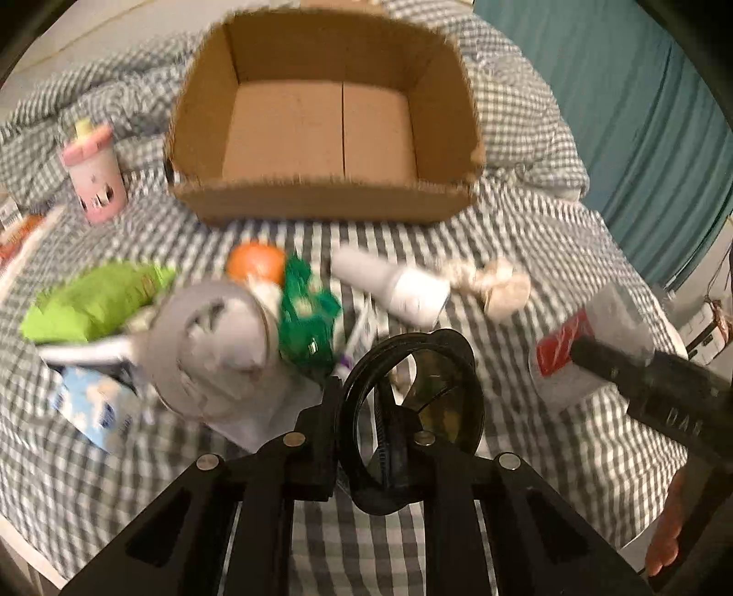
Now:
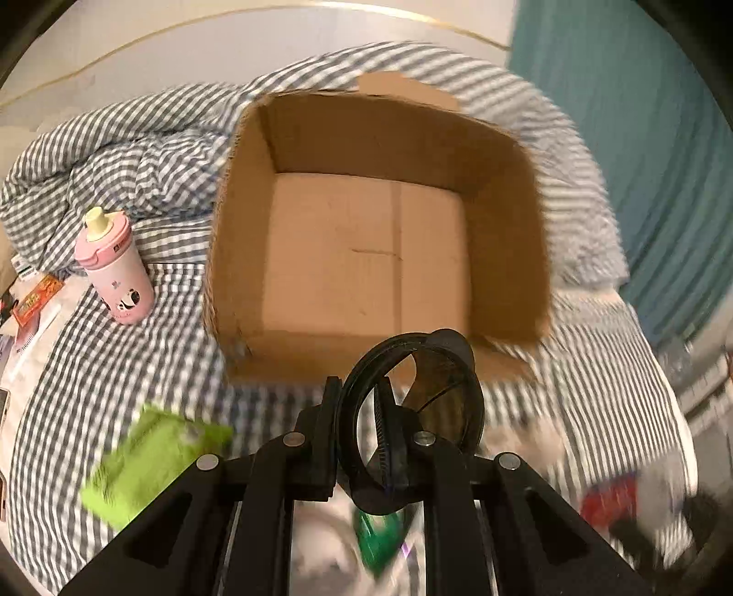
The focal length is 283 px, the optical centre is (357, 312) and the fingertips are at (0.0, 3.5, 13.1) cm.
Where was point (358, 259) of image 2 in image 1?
[309, 135]
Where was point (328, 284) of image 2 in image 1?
[281, 154]
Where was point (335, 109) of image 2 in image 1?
[284, 21]
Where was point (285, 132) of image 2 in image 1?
[245, 43]
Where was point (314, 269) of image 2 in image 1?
[269, 145]
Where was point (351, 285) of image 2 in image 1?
[302, 154]
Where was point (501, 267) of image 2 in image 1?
[438, 131]
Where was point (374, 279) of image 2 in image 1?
[324, 148]
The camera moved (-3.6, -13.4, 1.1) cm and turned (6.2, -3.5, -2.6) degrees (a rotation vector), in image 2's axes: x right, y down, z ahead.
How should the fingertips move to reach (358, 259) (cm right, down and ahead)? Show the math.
In image 1: (309, 135)
Lens distortion: too large to triangulate
Depth ≈ 34.1 cm
Right of the camera = (x - centre x) · depth / focal length = (358 - 357) · 34.1 / 283 = 0.1 cm
Down from the camera = (y - centre y) · depth / focal length = (259 - 312) · 34.1 / 283 = -6.4 cm
From the fingertips = (right, down, depth) - fingertips = (0.1, -6.4, 34.1) - (0.0, 3.5, 13.1) = (0.1, -9.9, 21.0) cm
Would closing now pinch that exact spot? no
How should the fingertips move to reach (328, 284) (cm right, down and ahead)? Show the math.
In image 1: (281, 154)
Lens distortion: too large to triangulate
Depth ≈ 33.4 cm
Right of the camera = (x - centre x) · depth / focal length = (328 - 357) · 33.4 / 283 = -3.4 cm
Down from the camera = (y - centre y) · depth / focal length = (284 - 312) · 33.4 / 283 = -3.3 cm
From the fingertips = (right, down, depth) - fingertips = (-3.4, -3.3, 33.4) - (0.0, 3.5, 13.1) = (-3.4, -6.8, 20.3) cm
Would closing now pinch that exact spot? no
